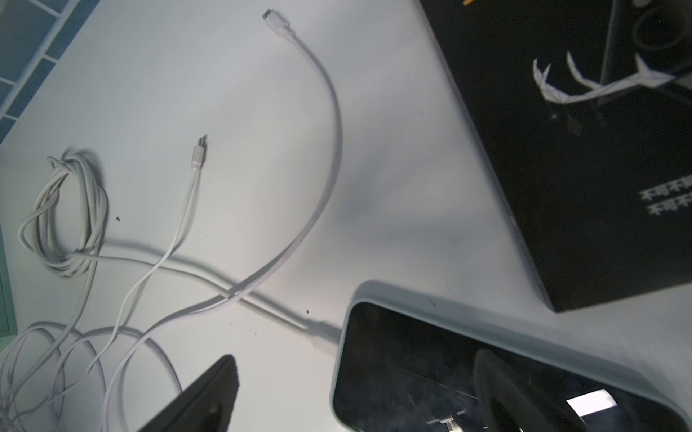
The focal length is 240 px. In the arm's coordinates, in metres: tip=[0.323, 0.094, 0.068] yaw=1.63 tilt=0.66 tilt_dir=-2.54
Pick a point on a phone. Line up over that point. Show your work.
Phone: at (411, 355)
Going straight down, the gripper lands at: (383, 322)
Gap right in the picture ≈ 0.016 m
Gap up in the picture ≈ -0.015 m
Picture right, in the arm's axes = (cos(yaw), sin(yaw)) = (cos(1.63), sin(1.63)) = (-0.059, 0.998)
Picture up, in the arm's axes = (-sin(yaw), cos(yaw)) = (-0.998, -0.059)
Move = gap right × picture right + gap up × picture up = 0.016 × (-0.059, 0.998) + (-0.015) × (-0.998, -0.059) = (0.014, 0.017) m
Target = tip + move = (0.323, 0.094) + (0.014, 0.017) = (0.337, 0.111) m
Distance to move = √(0.014² + 0.017²) = 0.022 m
Lined up already (within 0.02 m)? 0.022 ≥ 0.02, so no
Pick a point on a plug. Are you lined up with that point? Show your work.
Plug: at (321, 332)
Going straight down, the gripper lands at: (383, 322)
Gap right in the picture ≈ -0.043 m
Gap up in the picture ≈ -0.011 m
Picture right, in the arm's axes = (cos(yaw), sin(yaw)) = (cos(1.63), sin(1.63)) = (-0.059, 0.998)
Picture up, in the arm's axes = (-sin(yaw), cos(yaw)) = (-0.998, -0.059)
Move = gap right × picture right + gap up × picture up = -0.043 × (-0.059, 0.998) + (-0.011) × (-0.998, -0.059) = (0.014, -0.042) m
Target = tip + move = (0.323, 0.094) + (0.014, -0.042) = (0.337, 0.052) m
Distance to move = √(0.014² + (-0.042)²) = 0.044 m
Lined up (within 0.02 m)? 0.044 ≥ 0.02, so no
